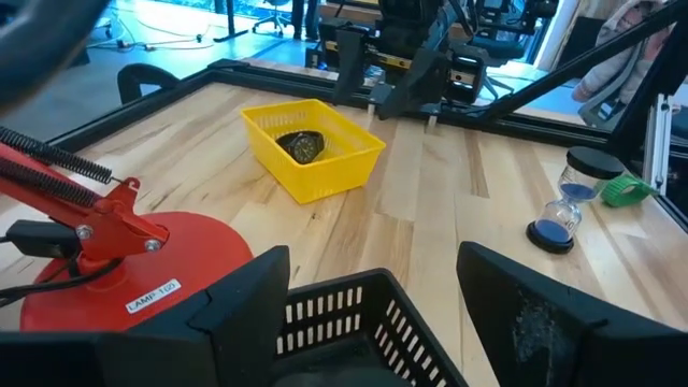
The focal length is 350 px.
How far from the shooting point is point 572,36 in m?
3.439

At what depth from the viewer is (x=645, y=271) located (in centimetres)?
34.5

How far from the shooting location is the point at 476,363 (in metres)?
0.245

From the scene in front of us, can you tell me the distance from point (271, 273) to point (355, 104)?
56.9cm

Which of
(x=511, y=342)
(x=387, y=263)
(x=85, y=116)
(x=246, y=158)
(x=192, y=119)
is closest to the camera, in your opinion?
(x=511, y=342)

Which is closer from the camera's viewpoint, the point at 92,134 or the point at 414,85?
the point at 414,85

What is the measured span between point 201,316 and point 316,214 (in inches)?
11.86

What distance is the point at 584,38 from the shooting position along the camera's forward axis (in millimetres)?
3394

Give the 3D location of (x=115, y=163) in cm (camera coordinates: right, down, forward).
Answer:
(-26.7, -3.8, 39.9)

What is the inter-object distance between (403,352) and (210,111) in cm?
47.4

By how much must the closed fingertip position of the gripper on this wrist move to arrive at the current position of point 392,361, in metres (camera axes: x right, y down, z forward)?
(0.020, 0.088, 0.116)

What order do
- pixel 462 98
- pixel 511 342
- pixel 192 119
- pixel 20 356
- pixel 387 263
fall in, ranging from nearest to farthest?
pixel 20 356 → pixel 511 342 → pixel 387 263 → pixel 462 98 → pixel 192 119

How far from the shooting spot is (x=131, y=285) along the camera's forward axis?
23.4cm

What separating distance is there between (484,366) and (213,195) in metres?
0.298

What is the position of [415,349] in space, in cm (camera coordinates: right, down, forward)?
(4.1, 9.1, 20.6)

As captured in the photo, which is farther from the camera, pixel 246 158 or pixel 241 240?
pixel 246 158

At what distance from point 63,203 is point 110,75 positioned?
3.448m

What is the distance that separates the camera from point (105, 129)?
1.469 ft

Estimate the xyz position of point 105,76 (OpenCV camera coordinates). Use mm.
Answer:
(-2033, -1014, 2911)

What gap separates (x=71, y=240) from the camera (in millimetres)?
231

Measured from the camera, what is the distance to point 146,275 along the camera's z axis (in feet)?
0.795

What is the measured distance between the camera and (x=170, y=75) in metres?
0.557

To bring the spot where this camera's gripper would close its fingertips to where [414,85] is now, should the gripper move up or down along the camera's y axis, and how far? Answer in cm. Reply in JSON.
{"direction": "up", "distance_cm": 12.4}

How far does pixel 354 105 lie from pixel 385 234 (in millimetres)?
342

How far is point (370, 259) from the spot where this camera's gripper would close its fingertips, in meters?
0.213

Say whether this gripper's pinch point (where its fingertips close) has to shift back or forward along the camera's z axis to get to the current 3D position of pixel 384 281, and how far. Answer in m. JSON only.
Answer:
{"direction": "forward", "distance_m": 0.123}

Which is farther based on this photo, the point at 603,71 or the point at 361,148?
the point at 603,71
